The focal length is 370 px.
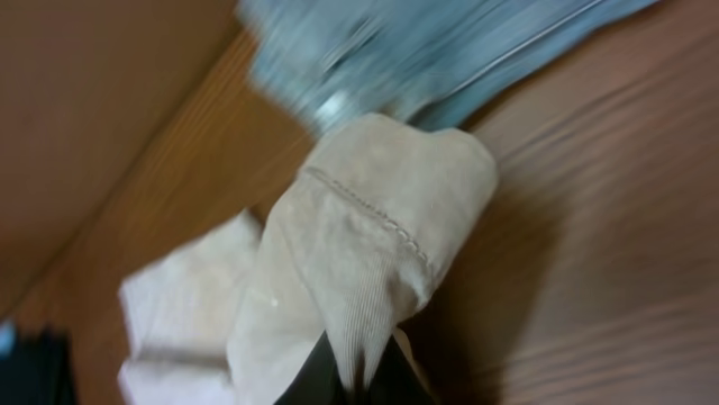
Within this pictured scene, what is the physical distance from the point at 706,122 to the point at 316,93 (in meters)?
0.23

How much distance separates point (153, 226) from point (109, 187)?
0.10 meters

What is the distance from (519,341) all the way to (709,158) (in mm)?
156

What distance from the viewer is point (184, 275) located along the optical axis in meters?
0.42

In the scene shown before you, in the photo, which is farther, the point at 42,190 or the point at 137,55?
the point at 42,190

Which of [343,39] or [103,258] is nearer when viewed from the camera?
[343,39]

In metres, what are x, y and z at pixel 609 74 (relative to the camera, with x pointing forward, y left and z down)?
(0.222, -0.156, -0.078)

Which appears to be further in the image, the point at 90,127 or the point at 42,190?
the point at 42,190

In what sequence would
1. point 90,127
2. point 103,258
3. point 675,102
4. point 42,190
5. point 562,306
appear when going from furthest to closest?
point 103,258 > point 42,190 > point 90,127 > point 562,306 > point 675,102

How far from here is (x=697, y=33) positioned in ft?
0.66

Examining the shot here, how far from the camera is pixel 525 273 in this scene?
0.25 metres

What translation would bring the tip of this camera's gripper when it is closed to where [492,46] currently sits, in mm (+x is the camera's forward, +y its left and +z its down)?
(110, -77, -122)

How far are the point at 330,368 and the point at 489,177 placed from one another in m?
0.09

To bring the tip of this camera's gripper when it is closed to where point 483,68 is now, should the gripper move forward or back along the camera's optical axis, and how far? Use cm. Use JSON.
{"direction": "forward", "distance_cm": 11.5}

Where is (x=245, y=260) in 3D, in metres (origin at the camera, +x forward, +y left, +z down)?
(0.374, 0.114, 0.061)

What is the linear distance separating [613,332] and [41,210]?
59.8cm

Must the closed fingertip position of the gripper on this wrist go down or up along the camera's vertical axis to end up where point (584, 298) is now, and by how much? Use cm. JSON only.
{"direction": "down", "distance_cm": 2.8}

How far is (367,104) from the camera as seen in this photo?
0.23 metres

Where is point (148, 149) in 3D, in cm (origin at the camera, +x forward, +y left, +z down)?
(44.8, 25.6, -6.4)

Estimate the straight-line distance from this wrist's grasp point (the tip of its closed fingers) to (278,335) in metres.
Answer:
0.12

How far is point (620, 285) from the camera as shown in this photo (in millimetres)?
223

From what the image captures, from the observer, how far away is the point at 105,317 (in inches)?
20.09

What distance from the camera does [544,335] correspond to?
0.801ft

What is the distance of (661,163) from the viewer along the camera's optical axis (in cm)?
21.2

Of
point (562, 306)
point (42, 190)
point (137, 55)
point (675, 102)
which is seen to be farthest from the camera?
point (42, 190)

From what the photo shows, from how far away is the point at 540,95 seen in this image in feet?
0.79

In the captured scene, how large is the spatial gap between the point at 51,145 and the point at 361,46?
339mm
